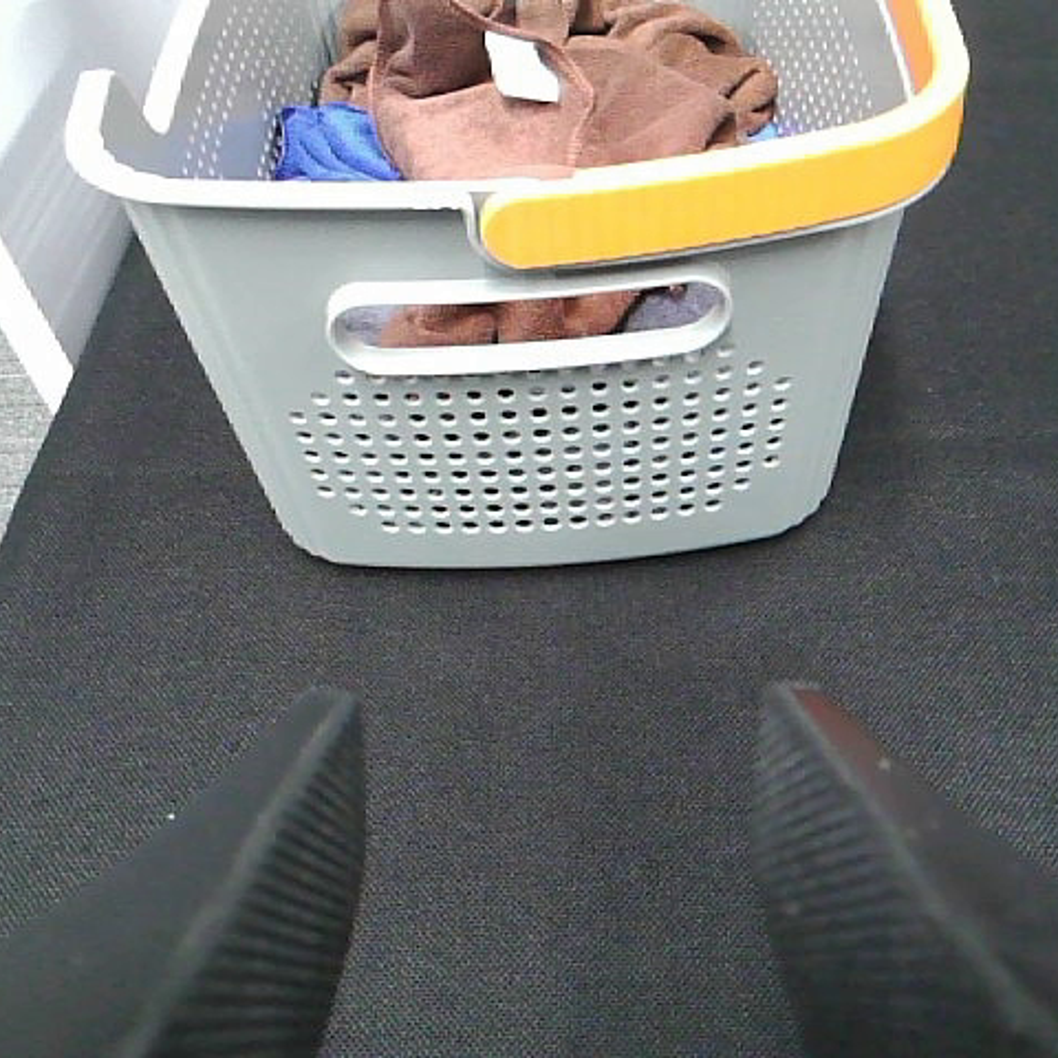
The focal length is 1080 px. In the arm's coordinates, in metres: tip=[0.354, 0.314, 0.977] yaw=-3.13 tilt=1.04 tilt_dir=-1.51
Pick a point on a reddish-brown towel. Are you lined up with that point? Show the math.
Reddish-brown towel: pixel (560, 91)
Where the gripper would land if lowered straight down: below the picture
Error right in the picture ~ -0.004 m
Error up in the picture ~ 0.372 m
Picture right, in the arm's axes = (cos(yaw), sin(yaw)) = (cos(-3.13), sin(-3.13)) = (-1.000, -0.012)
Picture up, in the arm's axes = (-sin(yaw), cos(yaw)) = (0.012, -1.000)
Move = error right * picture right + error up * picture up = -0.004 * (-1.000, -0.012) + 0.372 * (0.012, -1.000) = (0.008, -0.372) m
New position = tip + move = (0.354, 0.314) + (0.008, -0.372) = (0.362, -0.058) m
Distance to move = sqrt(0.008**2 + (-0.372)**2) = 0.372 m
Lined up (within 0.02 m)? 0.372 >= 0.02, so no
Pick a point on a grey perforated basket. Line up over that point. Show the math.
Grey perforated basket: pixel (560, 444)
Where the gripper would land if lowered straight down: below the picture
Error right in the picture ~ -0.006 m
Error up in the picture ~ 0.192 m
Picture right, in the arm's axes = (cos(yaw), sin(yaw)) = (cos(-3.13), sin(-3.13)) = (-1.000, -0.012)
Picture up, in the arm's axes = (-sin(yaw), cos(yaw)) = (0.012, -1.000)
Move = error right * picture right + error up * picture up = -0.006 * (-1.000, -0.012) + 0.192 * (0.012, -1.000) = (0.008, -0.192) m
New position = tip + move = (0.354, 0.314) + (0.008, -0.192) = (0.362, 0.122) m
Distance to move = sqrt(0.008**2 + (-0.192)**2) = 0.192 m
Lined up before moving (within 0.02 m)? 0.192 >= 0.02, so no
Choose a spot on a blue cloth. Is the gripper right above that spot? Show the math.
Blue cloth: pixel (327, 144)
Where the gripper would land if lowered straight down: below the picture
Error right in the picture ~ -0.113 m
Error up in the picture ~ 0.381 m
Picture right, in the arm's axes = (cos(yaw), sin(yaw)) = (cos(-3.13), sin(-3.13)) = (-1.000, -0.012)
Picture up, in the arm's axes = (-sin(yaw), cos(yaw)) = (0.012, -1.000)
Move = error right * picture right + error up * picture up = -0.113 * (-1.000, -0.012) + 0.381 * (0.012, -1.000) = (0.118, -0.380) m
New position = tip + move = (0.354, 0.314) + (0.118, -0.380) = (0.472, -0.066) m
Distance to move = sqrt(0.118**2 + (-0.380)**2) = 0.398 m
Lined up (within 0.02 m)? 0.398 >= 0.02, so no
